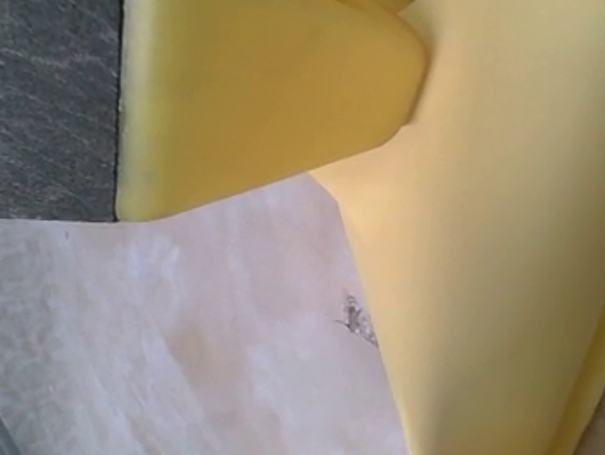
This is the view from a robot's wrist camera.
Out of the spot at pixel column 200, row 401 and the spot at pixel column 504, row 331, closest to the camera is the spot at pixel column 504, row 331.
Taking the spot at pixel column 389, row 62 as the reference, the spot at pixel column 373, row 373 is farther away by 1.3 inches.
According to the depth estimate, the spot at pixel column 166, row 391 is 8.0 inches from the camera.
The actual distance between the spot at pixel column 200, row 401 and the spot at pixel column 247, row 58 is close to 5.3 inches.
